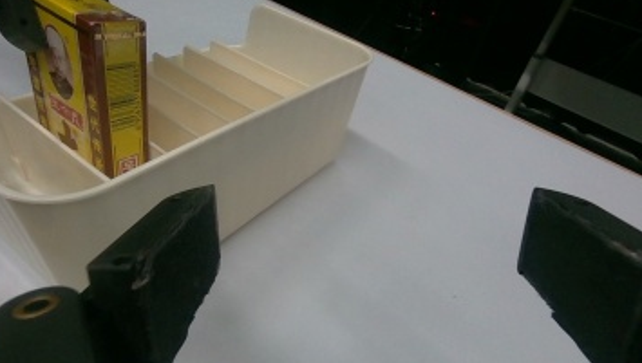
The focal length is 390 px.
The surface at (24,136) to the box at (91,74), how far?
8.0 centimetres
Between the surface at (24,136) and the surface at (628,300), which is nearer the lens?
The surface at (628,300)
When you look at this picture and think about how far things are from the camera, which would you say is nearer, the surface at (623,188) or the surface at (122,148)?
The surface at (122,148)
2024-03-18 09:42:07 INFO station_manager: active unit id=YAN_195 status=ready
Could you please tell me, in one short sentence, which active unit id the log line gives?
The active unit id is YAN_195.
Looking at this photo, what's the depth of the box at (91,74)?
16.6 centimetres
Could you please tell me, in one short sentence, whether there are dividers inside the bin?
Yes, there are dividers inside the bin.
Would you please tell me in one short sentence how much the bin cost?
I'm sorry, but I can't tell the bin's price from a photo.
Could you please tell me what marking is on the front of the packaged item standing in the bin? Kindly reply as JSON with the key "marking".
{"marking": "an oval portrait of a person"}
